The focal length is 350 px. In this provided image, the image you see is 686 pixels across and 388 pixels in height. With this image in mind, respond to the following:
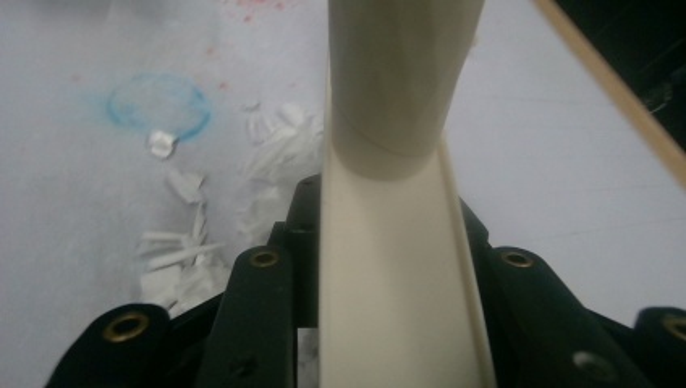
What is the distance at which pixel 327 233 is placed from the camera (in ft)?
0.263

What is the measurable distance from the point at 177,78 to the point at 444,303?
7.34 inches

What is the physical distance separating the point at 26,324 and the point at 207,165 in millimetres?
88

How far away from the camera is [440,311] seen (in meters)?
0.069

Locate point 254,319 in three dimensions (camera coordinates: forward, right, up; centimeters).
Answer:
(5.8, -1.4, -2.1)

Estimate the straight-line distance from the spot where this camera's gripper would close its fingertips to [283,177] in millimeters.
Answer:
78

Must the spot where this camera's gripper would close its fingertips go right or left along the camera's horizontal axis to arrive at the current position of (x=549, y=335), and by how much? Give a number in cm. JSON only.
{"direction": "right", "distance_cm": 2.3}

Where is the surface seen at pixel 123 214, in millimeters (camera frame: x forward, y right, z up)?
(146, -91, -8)

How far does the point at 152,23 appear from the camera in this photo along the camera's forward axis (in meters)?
0.209

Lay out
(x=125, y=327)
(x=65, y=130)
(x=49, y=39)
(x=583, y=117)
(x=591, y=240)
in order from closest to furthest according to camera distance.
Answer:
(x=125, y=327)
(x=65, y=130)
(x=49, y=39)
(x=591, y=240)
(x=583, y=117)

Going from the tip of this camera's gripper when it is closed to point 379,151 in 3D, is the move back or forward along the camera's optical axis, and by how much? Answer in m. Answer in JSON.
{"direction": "back", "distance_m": 0.019}

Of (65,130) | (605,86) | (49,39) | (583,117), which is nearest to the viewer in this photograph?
(65,130)

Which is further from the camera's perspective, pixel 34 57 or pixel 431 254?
pixel 34 57

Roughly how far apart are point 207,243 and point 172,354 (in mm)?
92

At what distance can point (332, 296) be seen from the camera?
0.071m

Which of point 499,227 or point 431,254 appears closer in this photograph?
point 431,254

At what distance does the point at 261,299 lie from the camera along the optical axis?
0.205 feet

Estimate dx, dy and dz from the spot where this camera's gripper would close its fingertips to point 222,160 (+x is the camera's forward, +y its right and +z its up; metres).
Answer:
(0.061, -0.068, 0.025)

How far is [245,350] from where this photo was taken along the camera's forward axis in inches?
2.06

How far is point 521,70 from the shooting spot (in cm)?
31.1

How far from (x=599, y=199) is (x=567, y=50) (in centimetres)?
20.0

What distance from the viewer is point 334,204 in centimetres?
8.6

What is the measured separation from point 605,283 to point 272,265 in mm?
220

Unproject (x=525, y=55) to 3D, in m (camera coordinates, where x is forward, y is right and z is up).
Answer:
(0.328, 0.173, 0.131)

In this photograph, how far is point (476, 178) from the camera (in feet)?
0.718

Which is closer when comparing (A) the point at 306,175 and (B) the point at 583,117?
(A) the point at 306,175

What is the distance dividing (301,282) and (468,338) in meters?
0.036
